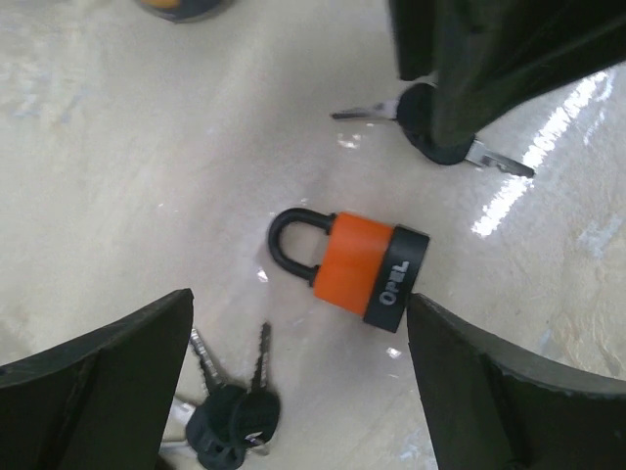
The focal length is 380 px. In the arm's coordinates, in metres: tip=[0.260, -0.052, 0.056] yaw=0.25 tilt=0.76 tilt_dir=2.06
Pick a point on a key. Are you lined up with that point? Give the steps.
Key: at (255, 416)
Going straight down, the gripper lands at: (313, 285)
Offset right in the image: about -0.032 m
Offset up in the image: about -0.071 m
Image right, in the arm's axes = (cos(yaw), sin(yaw)) = (cos(0.25), sin(0.25)) = (0.969, 0.247)
Image up, in the arm's axes = (-sin(yaw), cos(yaw)) = (-0.247, 0.969)
Move = offset right * image right + offset up * image up = -0.032 * (0.969, 0.247) + (-0.071) * (-0.247, 0.969) = (-0.013, -0.077) m
New position = tip + move = (0.260, -0.052) + (-0.013, -0.077) = (0.247, -0.129) m
Distance to move = sqrt((-0.013)^2 + (-0.077)^2) = 0.078 m
Lined up (within 0.02 m)? 0.078 >= 0.02, so no
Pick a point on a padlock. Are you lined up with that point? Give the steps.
Padlock: at (366, 274)
Going straight down, the gripper lands at: (313, 285)
Offset right in the image: about 0.024 m
Offset up in the image: about 0.007 m
Image right, in the arm's axes = (cos(yaw), sin(yaw)) = (cos(0.25), sin(0.25)) = (0.969, 0.247)
Image up, in the arm's axes = (-sin(yaw), cos(yaw)) = (-0.247, 0.969)
Move = offset right * image right + offset up * image up = 0.024 * (0.969, 0.247) + 0.007 * (-0.247, 0.969) = (0.022, 0.013) m
New position = tip + move = (0.260, -0.052) + (0.022, 0.013) = (0.282, -0.039) m
Distance to move = sqrt(0.022^2 + 0.013^2) = 0.026 m
Lined up (within 0.02 m)? 0.026 >= 0.02, so no
